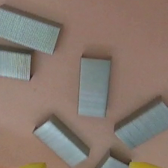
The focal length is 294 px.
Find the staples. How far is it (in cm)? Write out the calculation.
Location: (94, 84)
Edges: (79, 86), (108, 88)
Span in the image = √((108 − 79)² + (88 − 86)²) = 29 px
Physical span ≈ 1.3 cm
Distance from the camera = focal length × physical span ÷ span in the image = 294 × 1.3 ÷ 29 = 13.2 cm
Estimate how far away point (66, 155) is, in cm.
14.4
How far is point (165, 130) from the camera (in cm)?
13.5
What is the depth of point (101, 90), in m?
0.128
